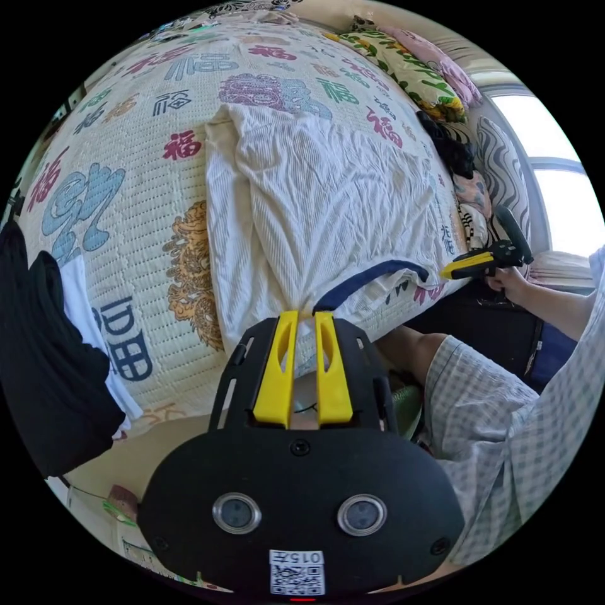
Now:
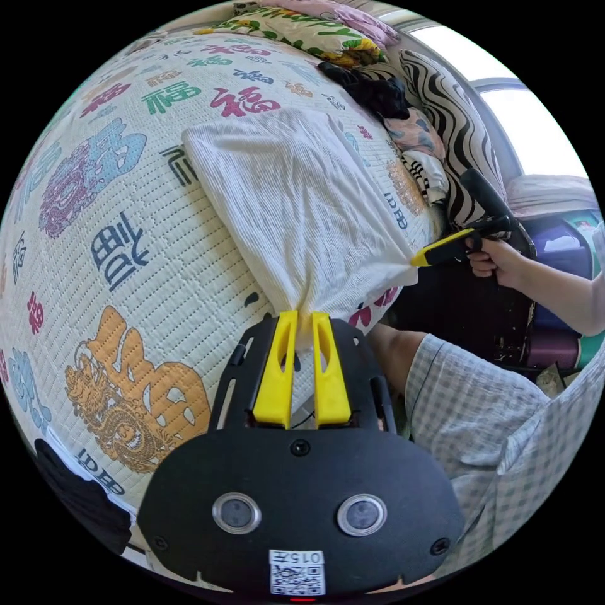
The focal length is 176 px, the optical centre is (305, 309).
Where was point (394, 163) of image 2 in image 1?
[453, 209]
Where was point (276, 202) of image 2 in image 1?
[399, 199]
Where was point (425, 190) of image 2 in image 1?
[469, 237]
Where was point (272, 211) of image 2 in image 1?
[396, 203]
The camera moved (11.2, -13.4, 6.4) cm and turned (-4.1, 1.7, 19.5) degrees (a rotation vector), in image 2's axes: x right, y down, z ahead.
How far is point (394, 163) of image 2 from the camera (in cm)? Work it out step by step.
In image 1: (453, 209)
Lens distortion: too large to triangulate
Depth ≈ 33.1 cm
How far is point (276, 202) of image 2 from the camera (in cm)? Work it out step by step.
In image 1: (399, 199)
Lens distortion: too large to triangulate
Depth ≈ 17.1 cm
